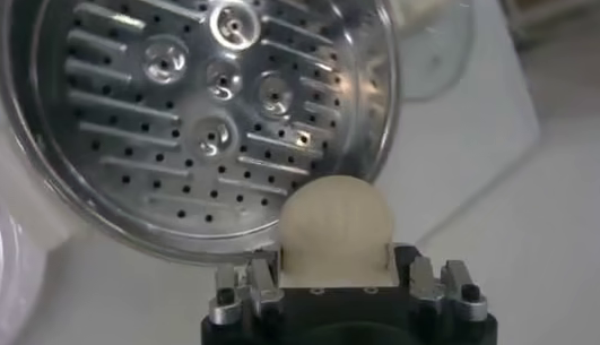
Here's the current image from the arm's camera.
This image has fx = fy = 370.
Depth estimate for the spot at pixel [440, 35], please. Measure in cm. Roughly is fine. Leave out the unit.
65
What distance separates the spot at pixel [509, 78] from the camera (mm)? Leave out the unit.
723
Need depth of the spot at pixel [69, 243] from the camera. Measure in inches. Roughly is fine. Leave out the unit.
16
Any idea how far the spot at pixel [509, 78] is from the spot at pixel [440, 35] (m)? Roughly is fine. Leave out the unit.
0.19
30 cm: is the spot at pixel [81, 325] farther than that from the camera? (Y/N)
Y
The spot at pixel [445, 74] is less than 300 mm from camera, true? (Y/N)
N
